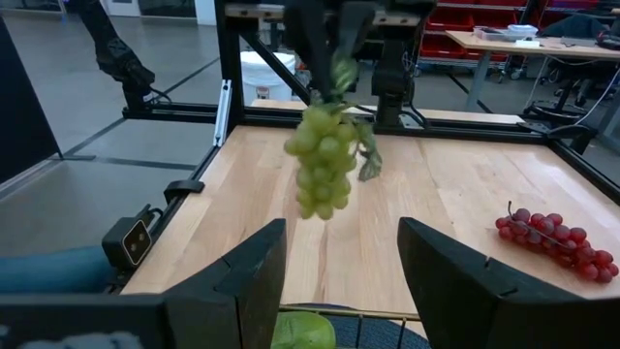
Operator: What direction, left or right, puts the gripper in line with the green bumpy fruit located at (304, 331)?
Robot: Relative to the gripper, the green bumpy fruit located at (304, 331) is on the left.
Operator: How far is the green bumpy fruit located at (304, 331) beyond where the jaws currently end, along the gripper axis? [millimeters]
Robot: The axial distance from the jaws to the green bumpy fruit located at (304, 331) is 37 mm.
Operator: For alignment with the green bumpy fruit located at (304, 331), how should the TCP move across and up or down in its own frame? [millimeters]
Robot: To line the gripper up with the green bumpy fruit located at (304, 331) in its own frame, it should move 14 mm left and 87 mm down.
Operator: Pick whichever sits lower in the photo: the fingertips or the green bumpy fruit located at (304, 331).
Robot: In the photo, the green bumpy fruit located at (304, 331) appears lower than the fingertips.
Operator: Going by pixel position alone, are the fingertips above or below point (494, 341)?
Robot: The fingertips appear above point (494, 341) in the 2D image.
